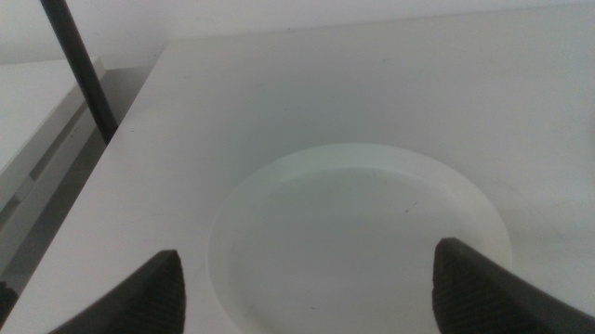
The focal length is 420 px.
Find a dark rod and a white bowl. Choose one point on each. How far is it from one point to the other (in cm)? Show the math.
Dark rod: at (80, 69), depth: about 39.0 cm
White bowl: at (362, 231), depth: about 28.7 cm
Difference across the image: about 27.8 cm
Depth difference = 39.0 - 28.7 = 10.3 cm
Distance = sqrt(difference across the image^2 + depth difference^2) = sqrt(27.8^2 + 10.3^2) = 29.6 cm
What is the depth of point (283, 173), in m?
0.33
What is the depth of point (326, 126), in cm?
40.3
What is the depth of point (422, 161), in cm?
32.1
